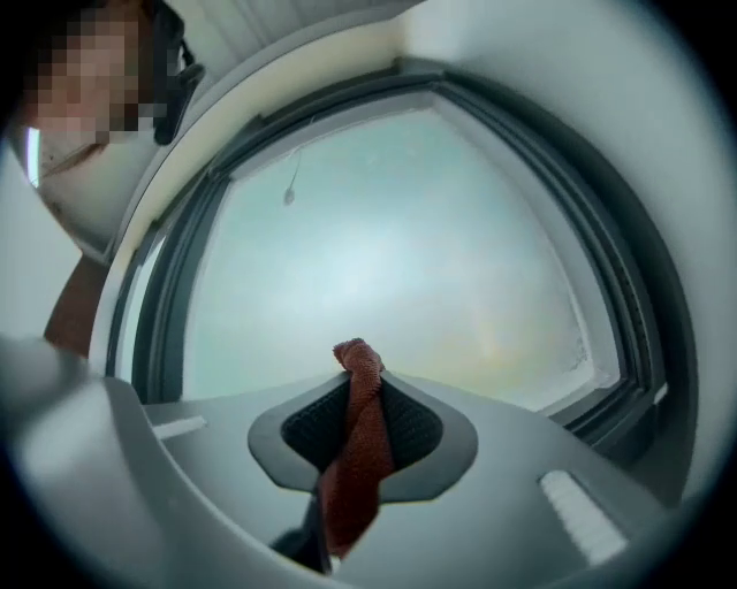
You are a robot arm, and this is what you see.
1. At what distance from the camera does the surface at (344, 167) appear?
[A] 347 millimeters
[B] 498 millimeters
A
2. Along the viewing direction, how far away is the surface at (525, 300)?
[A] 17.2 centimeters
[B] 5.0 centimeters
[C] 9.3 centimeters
A
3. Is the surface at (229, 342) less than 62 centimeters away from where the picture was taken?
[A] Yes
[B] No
A
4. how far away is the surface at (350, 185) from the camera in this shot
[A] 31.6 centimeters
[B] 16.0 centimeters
A
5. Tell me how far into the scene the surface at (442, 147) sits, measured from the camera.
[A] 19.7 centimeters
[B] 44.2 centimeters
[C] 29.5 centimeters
C
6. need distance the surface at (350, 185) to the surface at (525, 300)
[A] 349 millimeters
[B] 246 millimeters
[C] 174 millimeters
A
